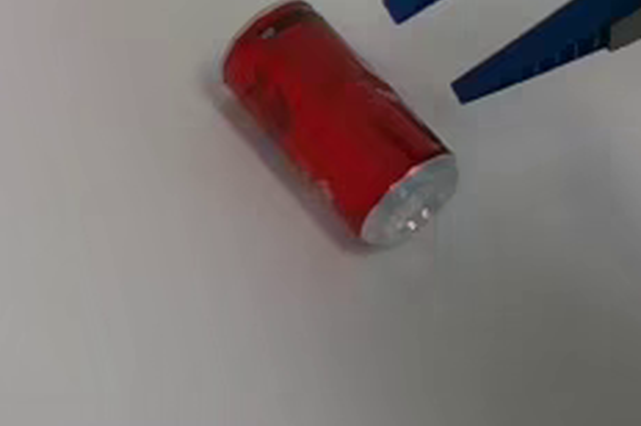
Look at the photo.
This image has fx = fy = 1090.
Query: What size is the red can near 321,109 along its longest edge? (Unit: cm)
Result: 11.4 cm or so.
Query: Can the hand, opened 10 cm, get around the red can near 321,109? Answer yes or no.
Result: yes
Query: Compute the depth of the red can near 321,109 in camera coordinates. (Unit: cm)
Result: It's 45.0 cm away.
